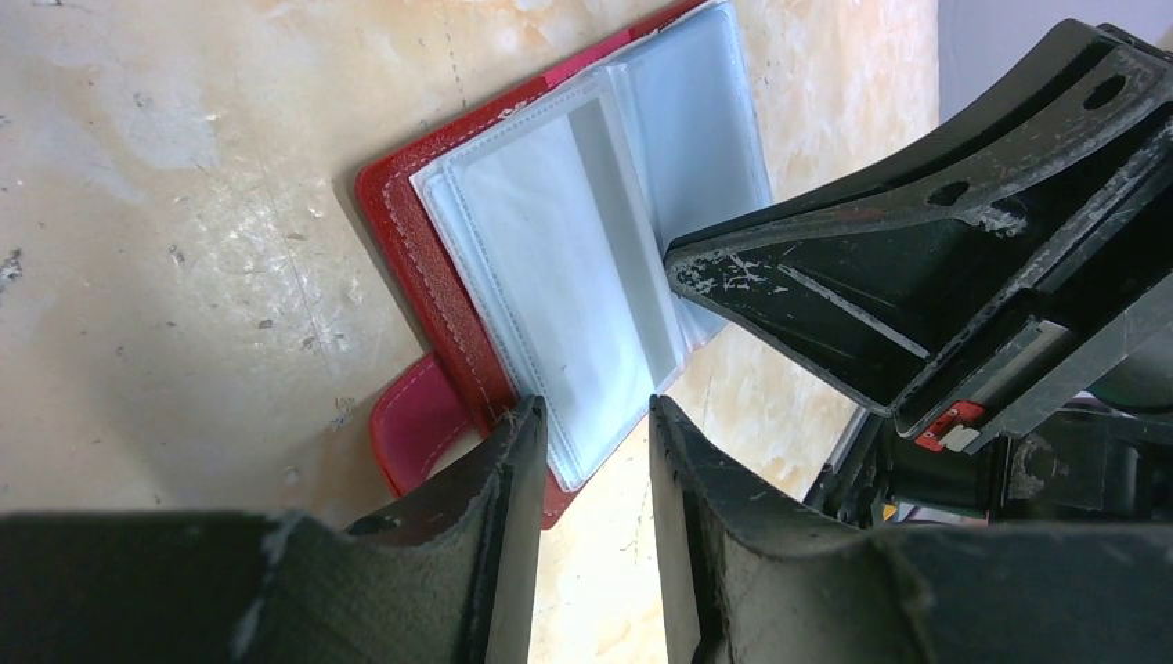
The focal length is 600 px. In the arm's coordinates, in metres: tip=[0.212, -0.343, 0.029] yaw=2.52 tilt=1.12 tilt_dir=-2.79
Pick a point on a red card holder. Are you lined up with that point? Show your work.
Red card holder: at (454, 393)
Spot straight below the gripper: (568, 405)
Error right in the picture ≈ -0.030 m
Error up in the picture ≈ 0.006 m
Picture right, in the arm's axes = (cos(yaw), sin(yaw)) = (cos(2.52), sin(2.52)) = (-0.813, 0.582)
Picture up, in the arm's axes = (-sin(yaw), cos(yaw)) = (-0.582, -0.813)
Move = error right * picture right + error up * picture up = -0.030 * (-0.813, 0.582) + 0.006 * (-0.582, -0.813) = (0.021, -0.022) m
New position = tip + move = (0.212, -0.343) + (0.021, -0.022) = (0.233, -0.365) m
Distance to move = sqrt(0.021^2 + (-0.022)^2) = 0.030 m
Lined up (within 0.02 m)? 0.030 >= 0.02, so no
